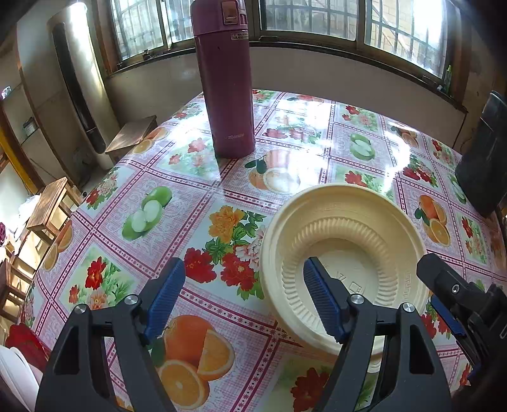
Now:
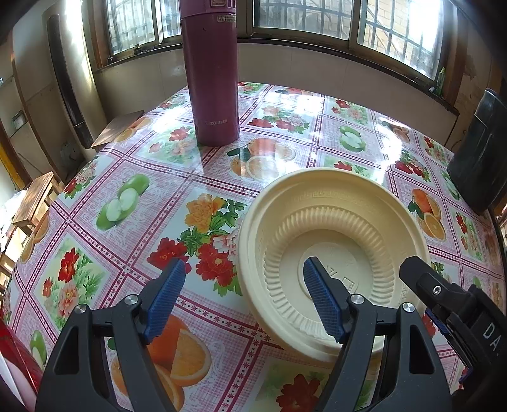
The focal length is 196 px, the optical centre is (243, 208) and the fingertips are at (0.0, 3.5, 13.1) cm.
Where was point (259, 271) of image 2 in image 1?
[278, 277]
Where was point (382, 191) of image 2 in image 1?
[388, 203]
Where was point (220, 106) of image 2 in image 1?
[237, 121]
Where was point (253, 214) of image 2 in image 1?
[274, 227]
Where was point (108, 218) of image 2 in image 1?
[134, 229]
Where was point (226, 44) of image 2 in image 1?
[240, 60]
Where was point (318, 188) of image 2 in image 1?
[330, 202]
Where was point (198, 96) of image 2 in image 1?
[215, 111]
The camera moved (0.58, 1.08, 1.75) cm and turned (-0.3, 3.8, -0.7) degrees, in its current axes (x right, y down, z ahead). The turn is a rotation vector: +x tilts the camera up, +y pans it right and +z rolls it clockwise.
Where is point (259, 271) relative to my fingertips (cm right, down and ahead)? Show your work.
In image 1: (278, 277)
Lens distortion: small
With the camera's turn undone = (278, 277) rotated by (0.3, -3.8, 0.7) degrees = (264, 276)
Disparity in x = 264 - 259 = 5 px, too small to triangulate
Depth ≈ 11.2 cm
Right of the camera ≈ 0.9 cm
Down from the camera ≈ 3.8 cm
Offset = (right, down, depth) - fingertips = (0.9, 3.8, 11.2) - (0.0, 3.5, 13.1) = (0.9, 0.3, -1.9) cm
Between the fingers? yes
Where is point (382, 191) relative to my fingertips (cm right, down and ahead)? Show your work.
In image 1: (388, 203)
Lens distortion: too large to triangulate
Depth ≈ 13.4 cm
Right of the camera ≈ 11.6 cm
Down from the camera ≈ -1.4 cm
Offset = (right, down, depth) - fingertips = (11.6, -1.4, 13.4) - (0.0, 3.5, 13.1) = (11.6, -4.9, 0.3) cm
Between the fingers? no
